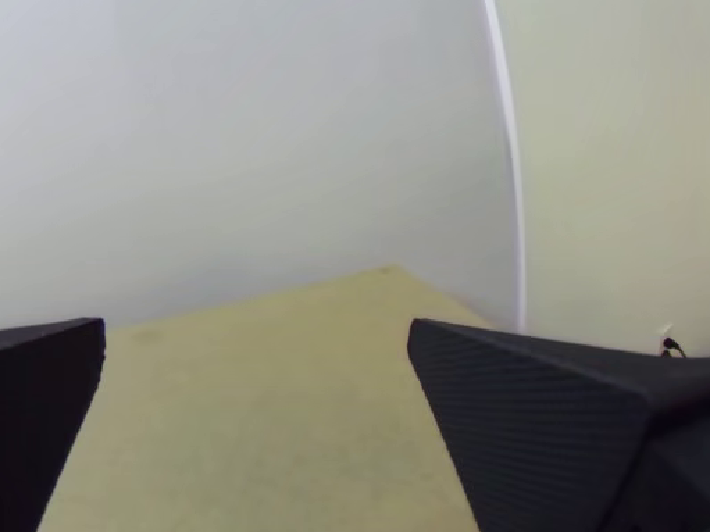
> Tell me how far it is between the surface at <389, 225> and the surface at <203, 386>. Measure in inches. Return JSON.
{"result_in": 15.6}
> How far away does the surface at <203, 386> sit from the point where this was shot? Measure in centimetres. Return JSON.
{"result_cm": 38.0}
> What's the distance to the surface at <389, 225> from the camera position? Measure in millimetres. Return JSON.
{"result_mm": 696}
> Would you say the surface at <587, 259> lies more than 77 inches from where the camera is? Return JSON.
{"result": false}
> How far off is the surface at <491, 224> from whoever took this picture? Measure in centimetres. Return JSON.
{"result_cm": 76.2}
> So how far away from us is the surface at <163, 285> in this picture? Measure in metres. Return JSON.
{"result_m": 0.600}
